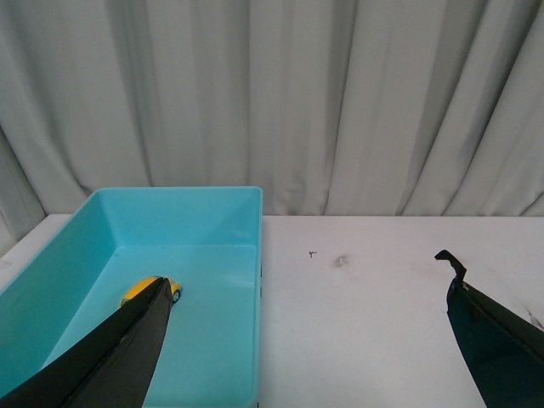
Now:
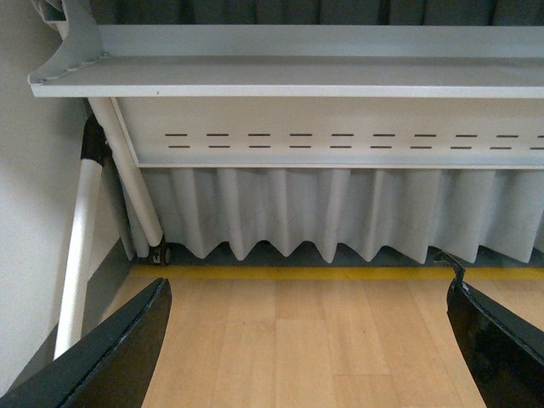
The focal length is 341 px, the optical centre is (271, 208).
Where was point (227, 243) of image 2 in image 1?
hidden
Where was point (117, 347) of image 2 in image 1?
on the gripper
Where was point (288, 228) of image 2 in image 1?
hidden
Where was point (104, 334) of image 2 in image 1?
on the gripper
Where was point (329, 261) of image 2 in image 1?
hidden
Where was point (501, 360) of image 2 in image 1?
on the gripper
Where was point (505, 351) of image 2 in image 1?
on the gripper
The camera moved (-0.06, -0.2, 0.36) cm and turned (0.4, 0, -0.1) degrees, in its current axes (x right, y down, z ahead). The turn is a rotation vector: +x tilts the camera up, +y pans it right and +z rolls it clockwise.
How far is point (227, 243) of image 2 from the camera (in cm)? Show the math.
Same point in image 1: hidden, so can't triangulate
Estimated depth ≈ 100.0 cm
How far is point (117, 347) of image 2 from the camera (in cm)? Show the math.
Same point in image 1: it moves with the camera, so can't triangulate
Estimated depth ≈ 7.1 cm
